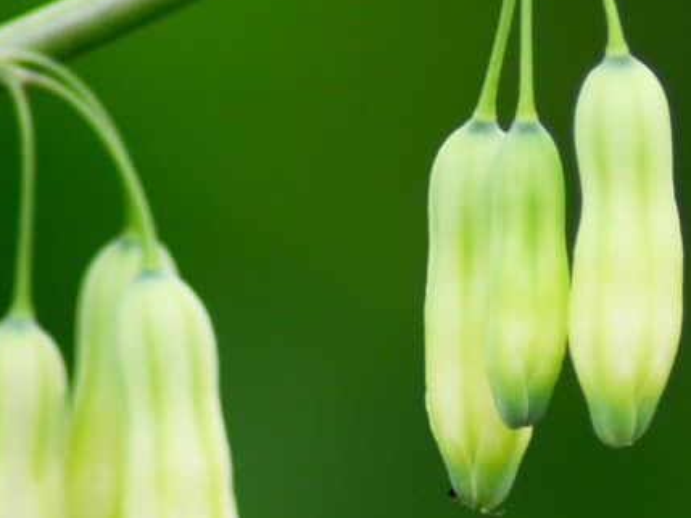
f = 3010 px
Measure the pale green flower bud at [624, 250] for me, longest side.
17 millimetres
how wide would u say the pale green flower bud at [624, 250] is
4 millimetres
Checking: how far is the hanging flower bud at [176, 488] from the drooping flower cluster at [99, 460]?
7 millimetres
